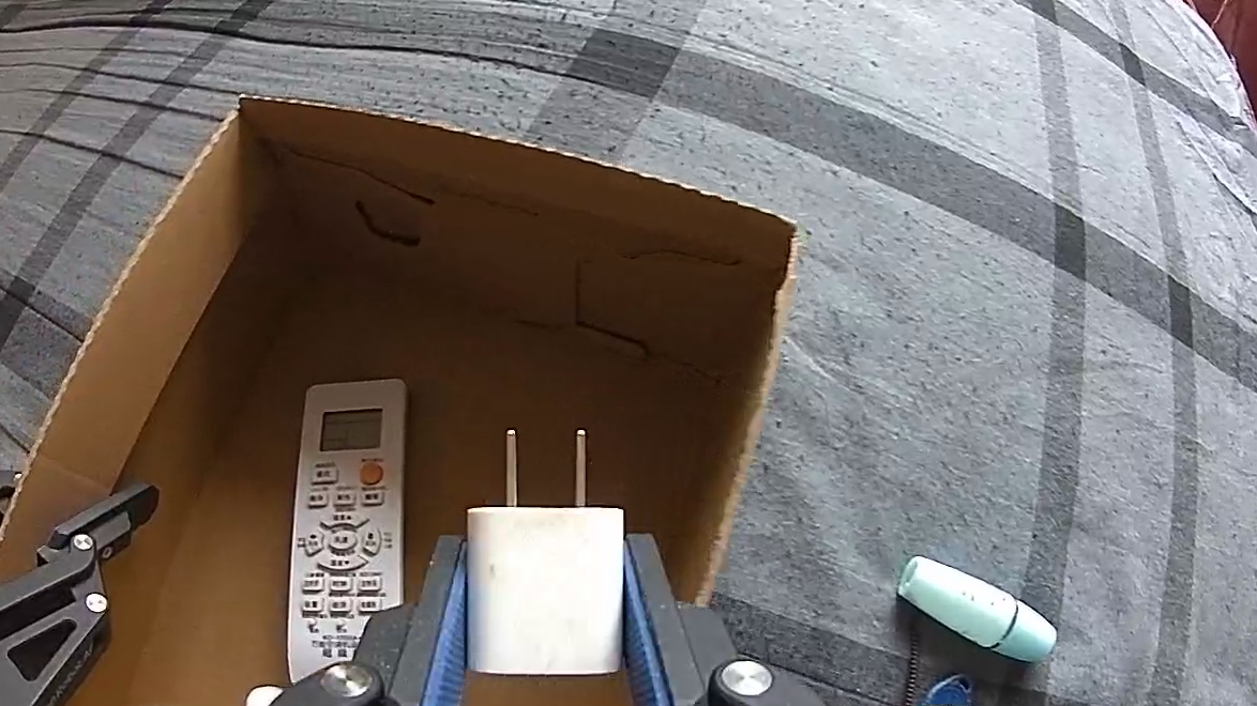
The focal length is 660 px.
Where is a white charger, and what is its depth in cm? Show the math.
Pixel: (545, 591)
Endpoints: (467, 553), (623, 553)
Apparent size = 623 − 467 = 156 px
True size ≈ 2.6 cm
Depth = focal length × true size ÷ apparent size = 660 × 2.6 ÷ 156 = 11.0 cm
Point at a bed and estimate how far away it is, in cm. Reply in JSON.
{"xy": [987, 93], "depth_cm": 35.5}
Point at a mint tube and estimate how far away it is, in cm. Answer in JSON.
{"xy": [977, 609], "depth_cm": 22.6}
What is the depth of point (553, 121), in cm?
34.7
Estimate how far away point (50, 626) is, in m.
0.146
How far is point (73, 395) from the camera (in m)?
0.184
